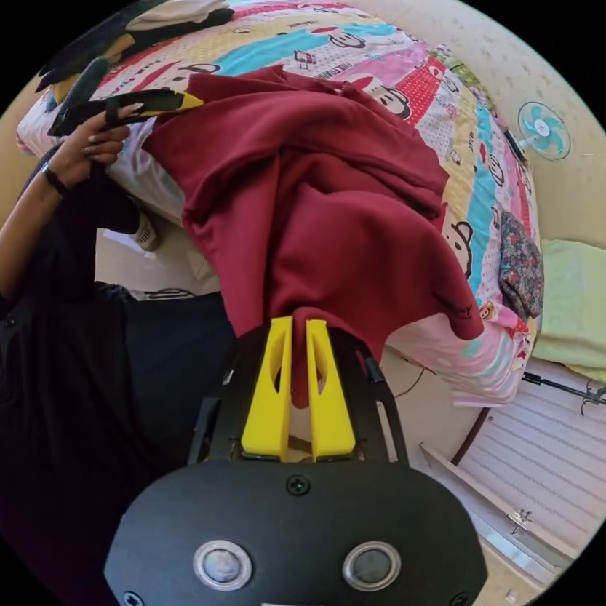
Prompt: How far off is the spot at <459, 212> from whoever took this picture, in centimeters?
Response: Approx. 35 centimeters.

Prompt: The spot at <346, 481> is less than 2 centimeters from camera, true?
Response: No.

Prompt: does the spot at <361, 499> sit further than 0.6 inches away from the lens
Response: Yes.

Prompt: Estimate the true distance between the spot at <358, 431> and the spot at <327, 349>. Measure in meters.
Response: Approx. 0.04 meters.

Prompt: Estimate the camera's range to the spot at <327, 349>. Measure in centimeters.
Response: Approx. 9 centimeters.

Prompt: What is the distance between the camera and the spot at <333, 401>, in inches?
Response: Approx. 3 inches.

